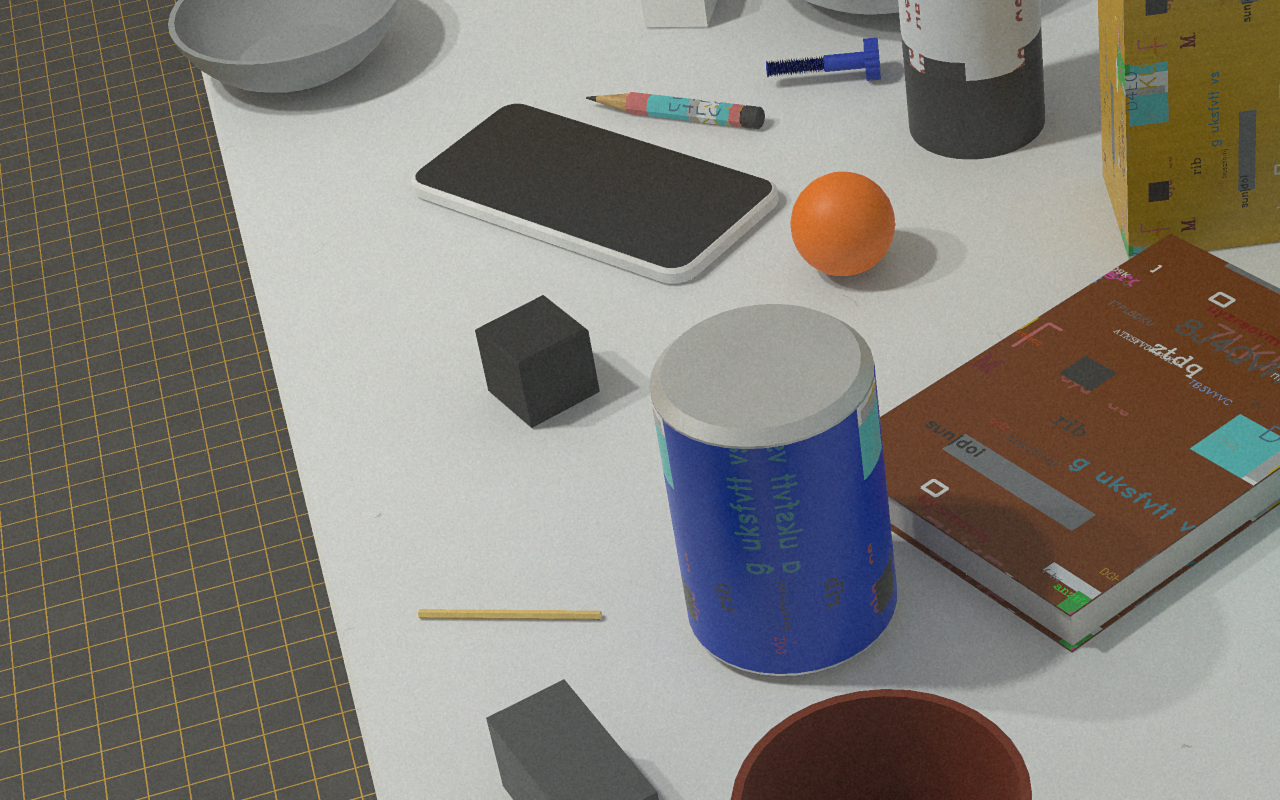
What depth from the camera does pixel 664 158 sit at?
1119mm

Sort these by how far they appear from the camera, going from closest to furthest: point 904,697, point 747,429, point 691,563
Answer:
point 904,697, point 747,429, point 691,563

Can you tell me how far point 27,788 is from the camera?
2.02 meters

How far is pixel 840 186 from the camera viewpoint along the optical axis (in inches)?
40.23

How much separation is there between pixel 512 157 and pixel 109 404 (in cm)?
135.2

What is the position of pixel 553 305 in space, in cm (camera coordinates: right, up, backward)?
(-3.4, 3.7, -100.1)

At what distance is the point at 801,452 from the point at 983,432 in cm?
14.5

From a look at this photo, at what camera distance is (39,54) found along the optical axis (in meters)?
2.97

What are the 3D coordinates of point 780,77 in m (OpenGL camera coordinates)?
(0.065, 0.150, -1.175)

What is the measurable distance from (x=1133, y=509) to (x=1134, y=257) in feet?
0.49

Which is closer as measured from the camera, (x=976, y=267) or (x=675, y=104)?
(x=976, y=267)

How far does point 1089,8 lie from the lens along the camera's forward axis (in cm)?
118.5

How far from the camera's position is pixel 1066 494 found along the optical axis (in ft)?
2.94

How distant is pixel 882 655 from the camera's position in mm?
870

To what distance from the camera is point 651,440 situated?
979mm

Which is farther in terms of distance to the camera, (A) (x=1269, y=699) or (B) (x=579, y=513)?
(B) (x=579, y=513)

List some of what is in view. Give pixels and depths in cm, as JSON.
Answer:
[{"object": "can", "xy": [777, 487], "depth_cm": 81.1}, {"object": "bowl", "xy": [277, 37], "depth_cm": 126.2}]

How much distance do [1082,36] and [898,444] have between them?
0.32 m
